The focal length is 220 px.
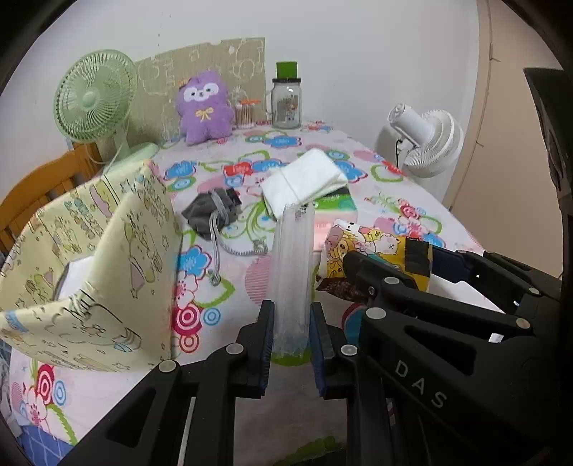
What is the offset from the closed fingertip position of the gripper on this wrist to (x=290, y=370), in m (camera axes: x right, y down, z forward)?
(0.001, 0.048, 0.007)

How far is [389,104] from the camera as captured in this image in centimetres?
65.8

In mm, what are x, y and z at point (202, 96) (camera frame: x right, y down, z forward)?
(-213, -382, 417)

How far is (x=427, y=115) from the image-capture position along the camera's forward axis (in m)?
0.592

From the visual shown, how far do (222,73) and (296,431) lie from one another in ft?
2.442

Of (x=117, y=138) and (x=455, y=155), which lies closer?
(x=117, y=138)

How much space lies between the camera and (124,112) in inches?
11.92

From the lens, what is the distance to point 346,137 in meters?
0.481

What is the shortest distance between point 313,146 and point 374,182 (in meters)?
0.175

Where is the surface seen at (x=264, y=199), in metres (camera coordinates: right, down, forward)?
(-0.032, -0.066, 0.279)

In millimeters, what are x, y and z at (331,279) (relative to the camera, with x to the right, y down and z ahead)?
(27, 18, 137)

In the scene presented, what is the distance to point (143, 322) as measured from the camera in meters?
0.106

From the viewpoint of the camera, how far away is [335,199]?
0.231 metres

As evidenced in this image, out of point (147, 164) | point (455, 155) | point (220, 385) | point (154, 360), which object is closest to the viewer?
point (220, 385)

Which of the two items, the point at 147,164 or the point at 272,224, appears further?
the point at 272,224

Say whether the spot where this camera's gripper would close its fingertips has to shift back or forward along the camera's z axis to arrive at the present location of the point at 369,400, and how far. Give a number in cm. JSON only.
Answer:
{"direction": "back", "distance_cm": 8.0}

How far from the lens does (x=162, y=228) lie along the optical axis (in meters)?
0.167

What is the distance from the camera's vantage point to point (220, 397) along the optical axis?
0.052 meters

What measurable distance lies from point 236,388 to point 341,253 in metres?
0.100

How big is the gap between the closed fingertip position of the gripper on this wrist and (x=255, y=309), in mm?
51

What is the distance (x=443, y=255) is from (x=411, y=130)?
0.686 meters

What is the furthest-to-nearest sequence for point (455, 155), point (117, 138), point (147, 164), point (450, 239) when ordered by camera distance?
point (455, 155)
point (117, 138)
point (450, 239)
point (147, 164)

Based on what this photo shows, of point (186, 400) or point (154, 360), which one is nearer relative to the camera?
point (186, 400)

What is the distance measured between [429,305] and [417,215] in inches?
9.27

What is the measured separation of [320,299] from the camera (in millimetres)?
178

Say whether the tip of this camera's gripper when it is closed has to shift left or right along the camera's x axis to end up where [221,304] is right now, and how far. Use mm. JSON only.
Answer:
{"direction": "left", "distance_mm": 55}

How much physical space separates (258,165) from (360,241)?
274 millimetres
